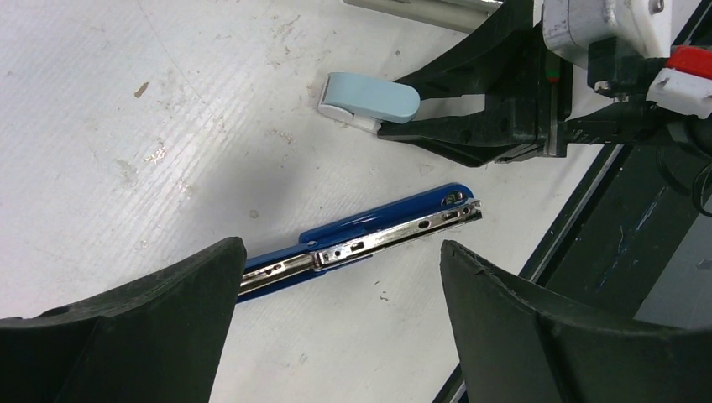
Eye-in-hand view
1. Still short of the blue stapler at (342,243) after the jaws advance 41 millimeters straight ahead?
yes
